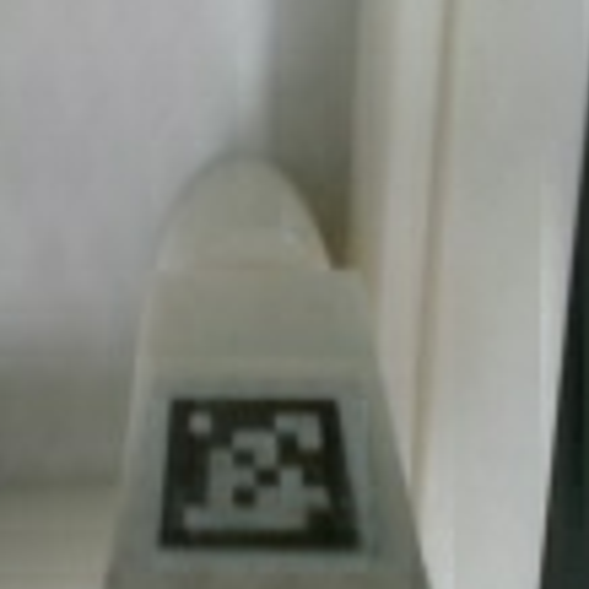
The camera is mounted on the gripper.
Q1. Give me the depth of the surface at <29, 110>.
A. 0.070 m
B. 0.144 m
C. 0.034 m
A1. B.

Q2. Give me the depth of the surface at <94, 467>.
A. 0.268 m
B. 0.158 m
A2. B.

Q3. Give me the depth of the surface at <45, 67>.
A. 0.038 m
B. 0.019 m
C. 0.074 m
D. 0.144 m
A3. D.

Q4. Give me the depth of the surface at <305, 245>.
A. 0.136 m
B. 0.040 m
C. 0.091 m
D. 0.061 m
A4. A.

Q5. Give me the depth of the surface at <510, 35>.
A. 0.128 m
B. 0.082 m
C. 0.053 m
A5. A.

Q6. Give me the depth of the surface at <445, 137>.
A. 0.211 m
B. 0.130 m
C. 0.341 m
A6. B.

